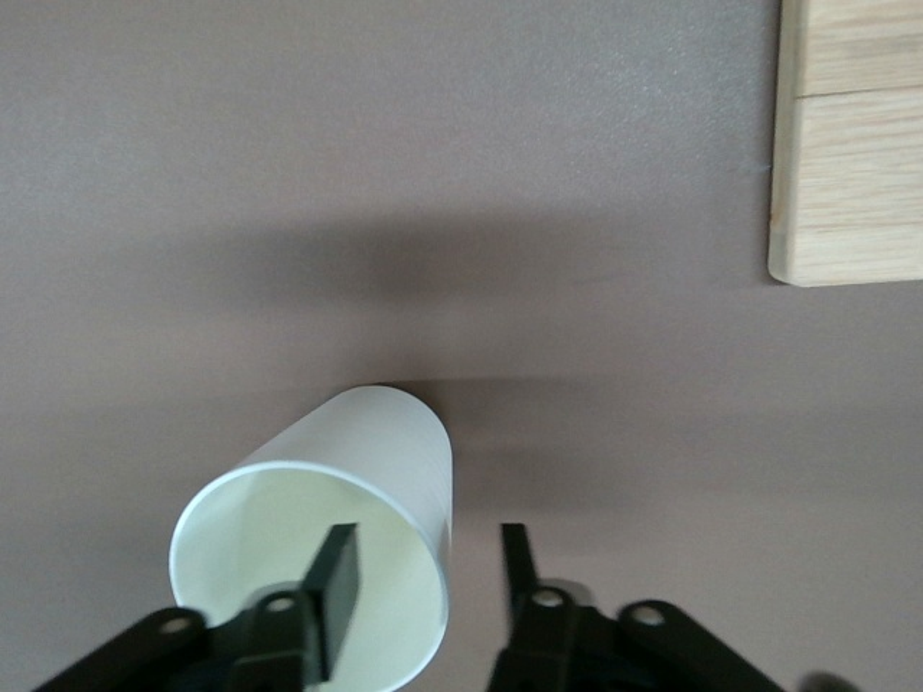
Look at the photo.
<question>Does the cup at pixel (367, 460) lie closer than 2 cm to the tips of the claw? Return a boolean.</question>
<answer>false</answer>
